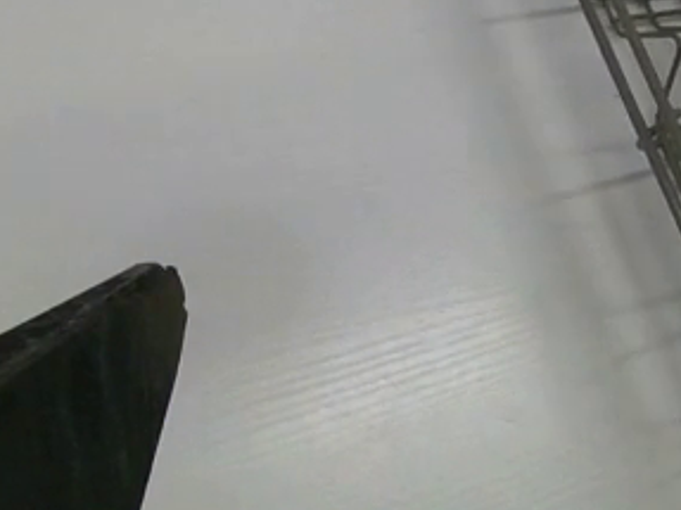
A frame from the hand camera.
- the surface at (537, 444) distance from viewpoint: 16.2 in
- line length the surface at (264, 323) to the surface at (271, 228): 1.6 in
- the surface at (537, 444) → the surface at (314, 281) length: 4.8 in
- camera range to the surface at (264, 323): 15.6 in
